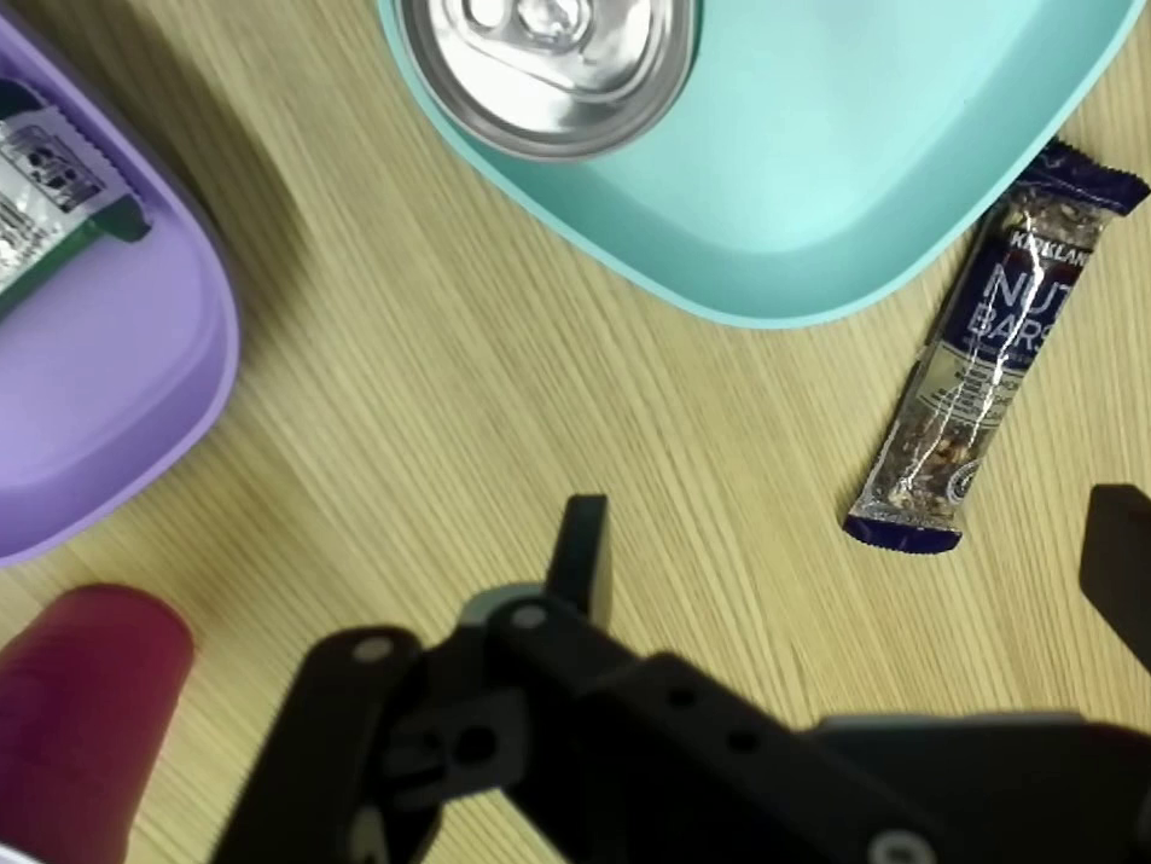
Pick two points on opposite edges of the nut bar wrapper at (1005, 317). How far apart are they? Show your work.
Physical size ≈ 15.8 cm
Endpoints: (880, 545), (1091, 161)
Size in the image = √((1091 - 880)² + (545 - 161)²) = 438 px
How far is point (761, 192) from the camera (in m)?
0.287
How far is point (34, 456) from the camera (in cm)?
31.0
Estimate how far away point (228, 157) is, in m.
0.269
